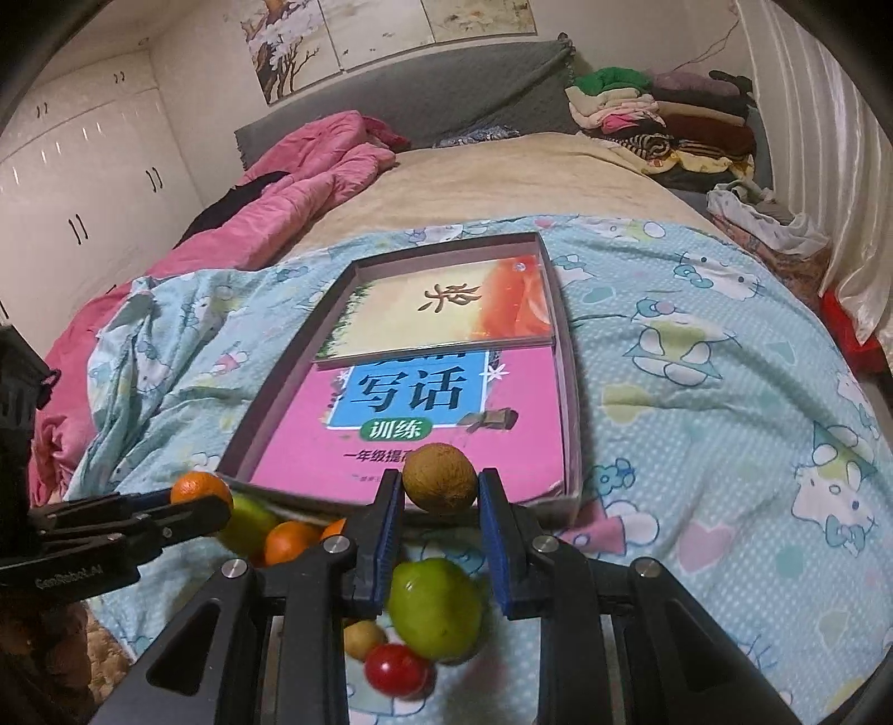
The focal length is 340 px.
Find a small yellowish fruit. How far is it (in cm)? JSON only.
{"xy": [364, 639], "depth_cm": 13.5}
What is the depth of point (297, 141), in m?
1.313
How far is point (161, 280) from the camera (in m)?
0.436
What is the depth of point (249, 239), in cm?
54.8
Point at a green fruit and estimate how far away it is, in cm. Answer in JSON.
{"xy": [436, 608], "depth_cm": 12.5}
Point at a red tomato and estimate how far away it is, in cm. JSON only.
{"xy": [398, 670], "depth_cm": 11.5}
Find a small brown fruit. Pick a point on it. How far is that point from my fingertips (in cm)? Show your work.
Where the fingertips would meet: at (445, 484), depth ≈ 12.9 cm
Small brown fruit: at (440, 477), depth ≈ 10.9 cm
Forward = object depth - fingertip depth = 10.9 - 12.9 = -2.0 cm
Right of the fingertips ≈ -0.2 cm
Down from the fingertips ≈ -0.8 cm
Distance = sqrt(forward^2 + right^2 + down^2) = sqrt((-2.0)^2 + (-0.2)^2 + (-0.8)^2) = 2.2 cm
